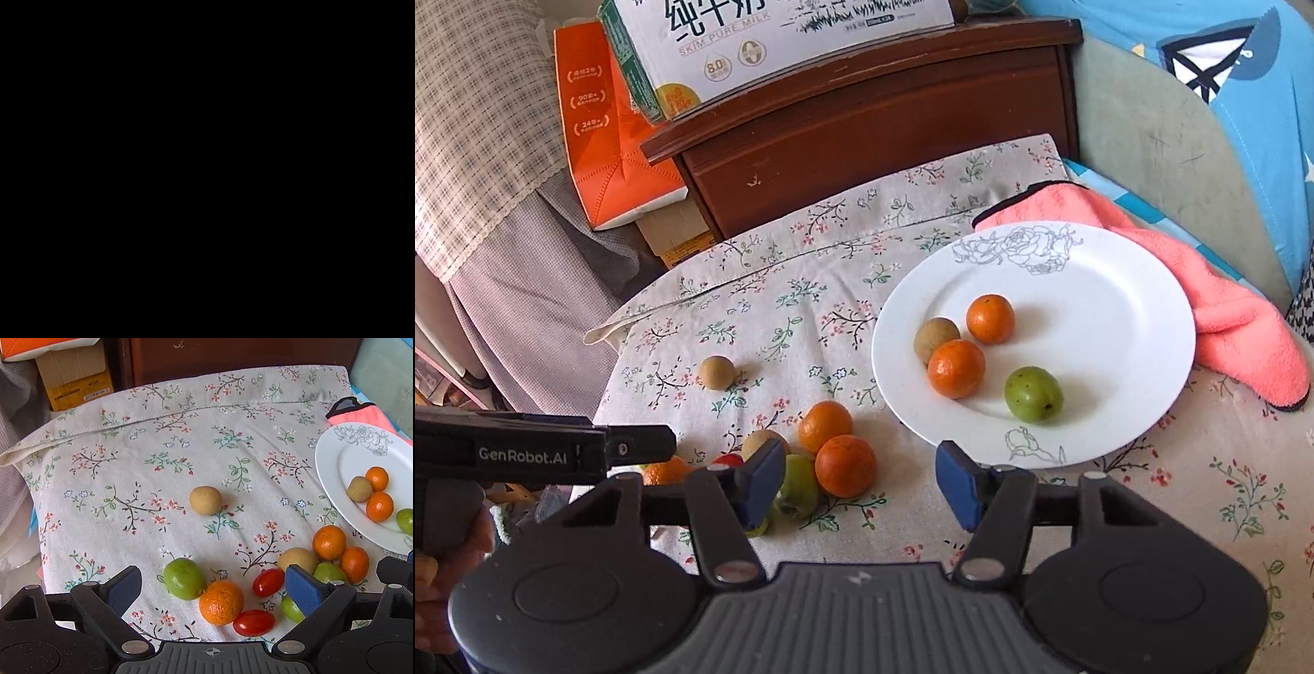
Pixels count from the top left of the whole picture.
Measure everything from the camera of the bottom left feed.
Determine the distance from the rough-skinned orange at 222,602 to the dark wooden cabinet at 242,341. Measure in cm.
Straight line: 35.1 centimetres.
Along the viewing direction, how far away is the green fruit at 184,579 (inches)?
I'd say 7.1 inches.
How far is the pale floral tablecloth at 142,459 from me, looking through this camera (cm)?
28.4 centimetres, roughly.
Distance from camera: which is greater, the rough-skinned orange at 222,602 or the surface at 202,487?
The surface at 202,487, by depth.
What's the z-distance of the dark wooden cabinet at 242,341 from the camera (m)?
The depth is 0.335 metres.
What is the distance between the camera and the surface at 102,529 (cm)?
About 22.9 centimetres from the camera.
